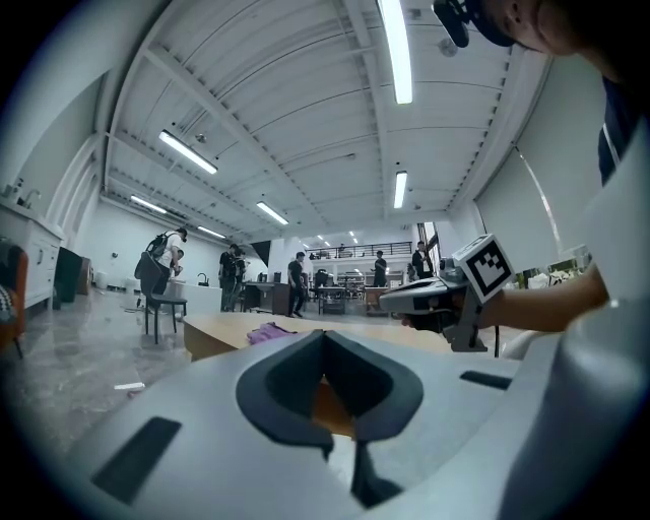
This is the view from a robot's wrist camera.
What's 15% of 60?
It's 9.
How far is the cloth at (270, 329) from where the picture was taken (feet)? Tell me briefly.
1.4 feet or so.
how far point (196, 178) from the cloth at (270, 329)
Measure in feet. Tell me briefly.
13.2 feet or so.
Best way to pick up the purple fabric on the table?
Pinch a raised fold and lift gently.
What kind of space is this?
It's a large, open indoor room with a high white ceiling and a shiny grey floor.
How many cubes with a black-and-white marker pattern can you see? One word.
One
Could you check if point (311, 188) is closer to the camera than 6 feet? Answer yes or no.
No
